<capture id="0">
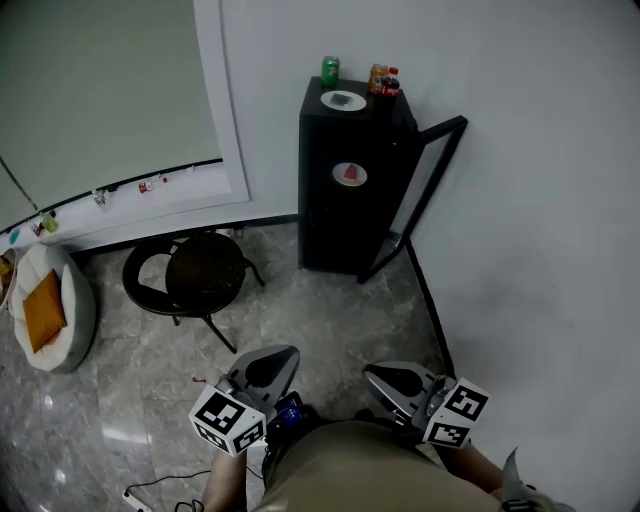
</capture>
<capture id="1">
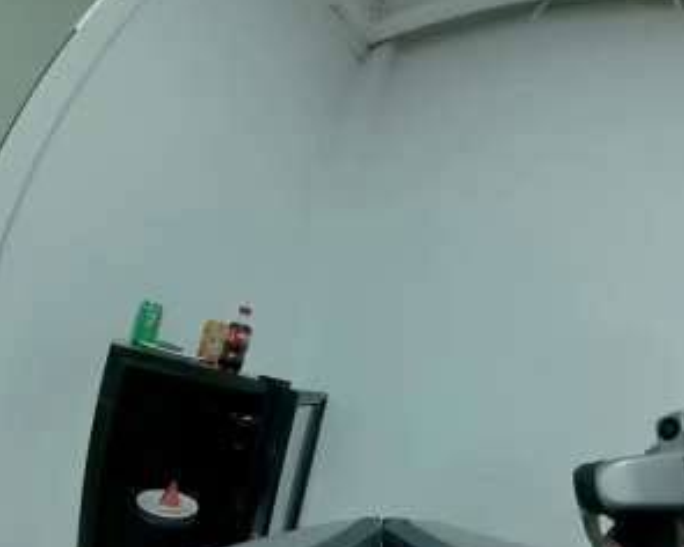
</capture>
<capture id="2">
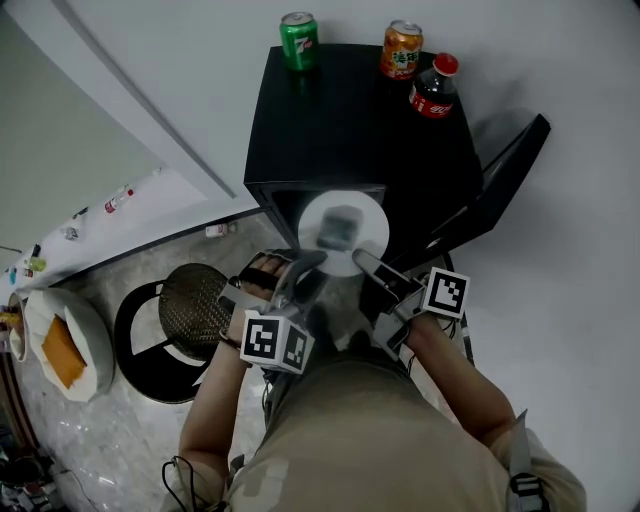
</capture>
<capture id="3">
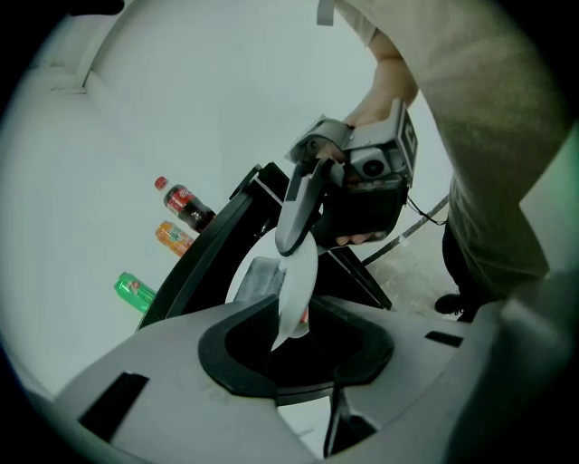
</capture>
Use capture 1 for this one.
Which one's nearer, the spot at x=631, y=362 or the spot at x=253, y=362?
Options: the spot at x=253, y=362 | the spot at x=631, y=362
the spot at x=631, y=362
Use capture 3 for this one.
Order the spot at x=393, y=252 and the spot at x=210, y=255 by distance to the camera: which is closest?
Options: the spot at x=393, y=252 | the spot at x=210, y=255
the spot at x=210, y=255
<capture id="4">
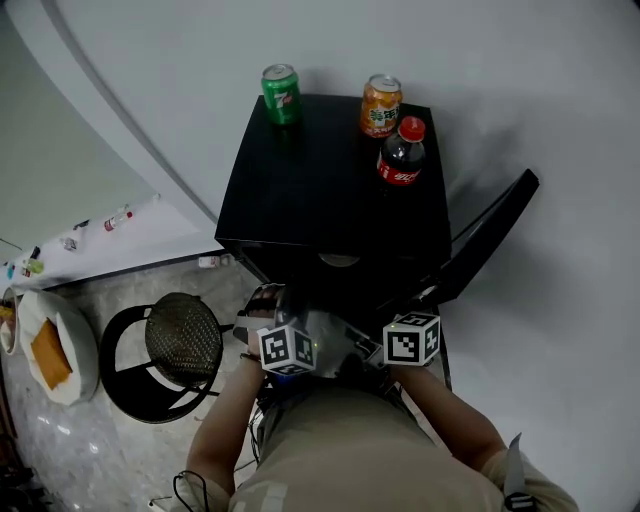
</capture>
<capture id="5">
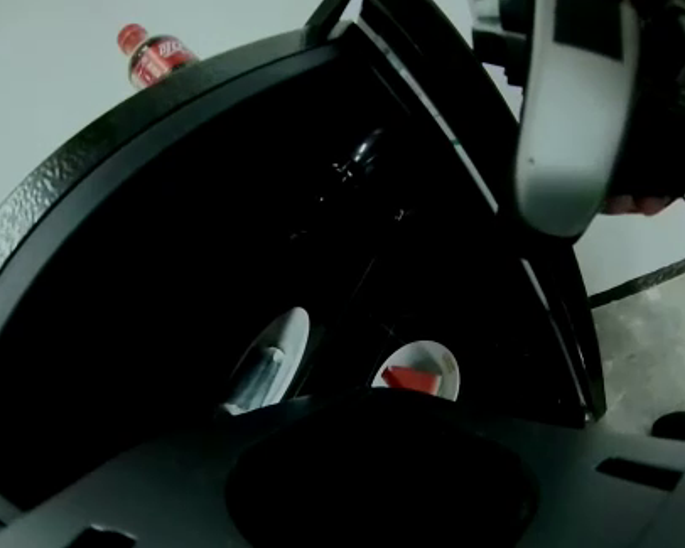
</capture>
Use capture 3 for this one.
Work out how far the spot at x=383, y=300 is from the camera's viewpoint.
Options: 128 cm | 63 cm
63 cm
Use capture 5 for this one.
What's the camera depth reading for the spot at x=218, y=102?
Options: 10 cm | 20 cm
10 cm
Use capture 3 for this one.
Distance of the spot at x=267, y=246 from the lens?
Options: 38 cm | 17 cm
17 cm
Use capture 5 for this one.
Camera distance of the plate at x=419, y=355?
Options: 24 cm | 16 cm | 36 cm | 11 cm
36 cm
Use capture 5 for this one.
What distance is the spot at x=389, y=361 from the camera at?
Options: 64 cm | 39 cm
39 cm
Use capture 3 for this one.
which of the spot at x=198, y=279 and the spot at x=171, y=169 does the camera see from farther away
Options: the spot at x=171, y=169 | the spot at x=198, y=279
the spot at x=171, y=169
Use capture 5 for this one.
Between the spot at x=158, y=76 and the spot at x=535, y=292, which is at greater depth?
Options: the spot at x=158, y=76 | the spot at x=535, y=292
the spot at x=535, y=292
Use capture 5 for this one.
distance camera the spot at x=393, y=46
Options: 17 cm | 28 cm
17 cm
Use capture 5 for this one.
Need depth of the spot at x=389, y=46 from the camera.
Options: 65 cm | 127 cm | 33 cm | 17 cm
17 cm
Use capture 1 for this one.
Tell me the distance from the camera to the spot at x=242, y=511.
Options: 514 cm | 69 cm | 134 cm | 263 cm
69 cm
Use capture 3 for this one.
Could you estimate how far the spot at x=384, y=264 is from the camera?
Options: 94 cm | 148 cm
94 cm
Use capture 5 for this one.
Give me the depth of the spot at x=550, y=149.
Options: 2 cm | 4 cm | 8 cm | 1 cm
4 cm
